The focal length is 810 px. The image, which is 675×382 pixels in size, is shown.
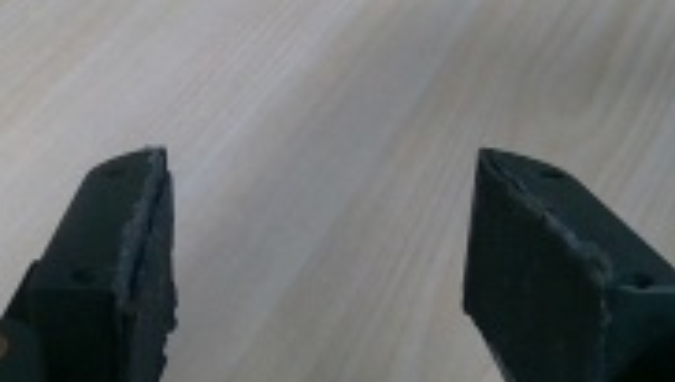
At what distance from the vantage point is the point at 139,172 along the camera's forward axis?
0.096 m

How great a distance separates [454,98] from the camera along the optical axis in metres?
0.218

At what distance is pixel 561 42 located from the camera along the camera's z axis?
0.774 feet

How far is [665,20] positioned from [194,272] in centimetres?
16.1

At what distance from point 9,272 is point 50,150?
34 millimetres

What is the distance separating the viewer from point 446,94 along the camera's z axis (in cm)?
21.8

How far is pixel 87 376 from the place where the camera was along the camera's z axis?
73 mm

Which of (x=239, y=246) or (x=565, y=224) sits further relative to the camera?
(x=239, y=246)

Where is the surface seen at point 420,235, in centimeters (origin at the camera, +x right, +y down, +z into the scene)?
(1.9, 1.0, 19.1)

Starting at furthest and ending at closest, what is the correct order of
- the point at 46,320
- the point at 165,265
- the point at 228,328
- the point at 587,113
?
the point at 587,113 → the point at 228,328 → the point at 165,265 → the point at 46,320

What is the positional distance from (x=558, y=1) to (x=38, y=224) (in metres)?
0.162

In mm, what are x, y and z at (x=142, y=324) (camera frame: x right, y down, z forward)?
(-20, 13, 80)

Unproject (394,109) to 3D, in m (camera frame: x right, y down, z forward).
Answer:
(0.014, -0.021, 0.213)

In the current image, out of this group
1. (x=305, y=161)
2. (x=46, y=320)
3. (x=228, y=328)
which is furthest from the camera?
(x=305, y=161)

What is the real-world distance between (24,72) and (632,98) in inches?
6.43

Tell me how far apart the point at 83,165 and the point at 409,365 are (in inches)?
3.51

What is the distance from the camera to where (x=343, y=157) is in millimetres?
202

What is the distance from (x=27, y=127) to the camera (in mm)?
194

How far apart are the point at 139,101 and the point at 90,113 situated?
13 millimetres

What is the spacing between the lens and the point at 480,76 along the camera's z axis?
0.735 feet

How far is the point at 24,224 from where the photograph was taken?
0.179 meters

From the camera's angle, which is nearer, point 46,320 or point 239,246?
point 46,320

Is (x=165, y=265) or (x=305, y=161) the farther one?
(x=305, y=161)
